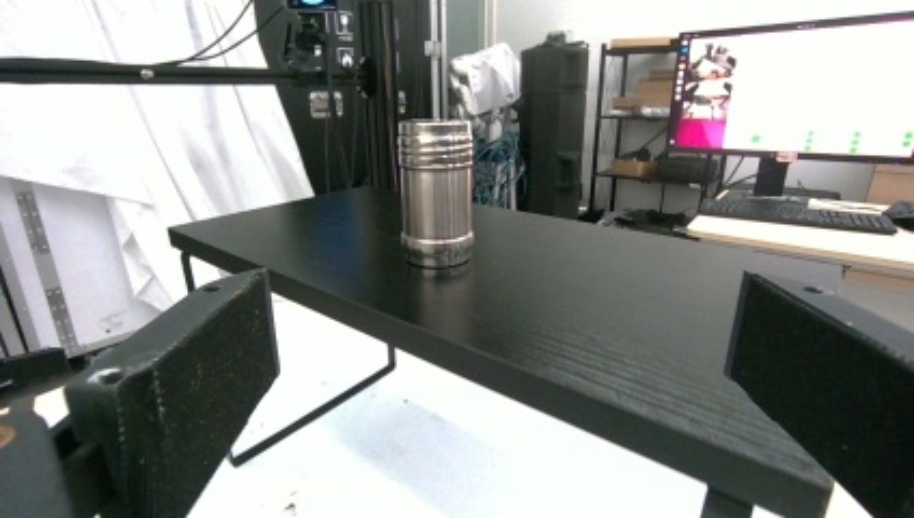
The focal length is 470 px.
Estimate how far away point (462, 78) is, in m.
2.734
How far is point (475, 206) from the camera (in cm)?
40.9
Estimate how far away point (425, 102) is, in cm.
255.9
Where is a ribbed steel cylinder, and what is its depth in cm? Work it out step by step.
Location: (438, 193)
Opposite edges: (436, 119), (436, 268)
Size in the image = 268 − 119 = 149 px
Physical size ≈ 8.1 cm
Depth = focal length × physical size / size in the image = 470 × 8.1 / 149 = 25.6 cm
